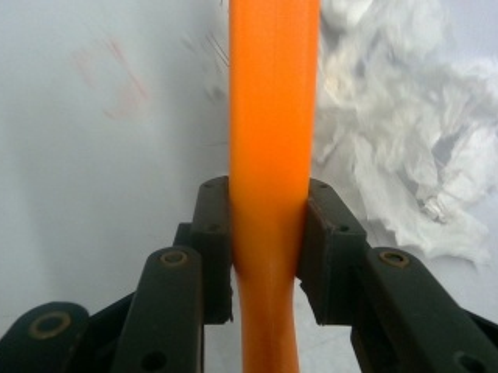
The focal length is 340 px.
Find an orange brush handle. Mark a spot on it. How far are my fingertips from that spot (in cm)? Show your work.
Where the fingertips would meet: at (259, 205), depth ≈ 11.2 cm
Orange brush handle: at (273, 27), depth ≈ 7.7 cm
Ahead = object depth - fingertip depth = 7.7 - 11.2 = -3.5 cm
Right of the fingertips ≈ 0.0 cm
Down from the fingertips ≈ -4.3 cm
Total distance = sqrt(ahead^2 + right^2 + down^2) = sqrt((-3.5)^2 + 0.0^2 + (-4.3)^2) = 5.5 cm
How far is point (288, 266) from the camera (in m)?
0.092
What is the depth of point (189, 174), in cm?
18.2
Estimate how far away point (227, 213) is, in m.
0.086
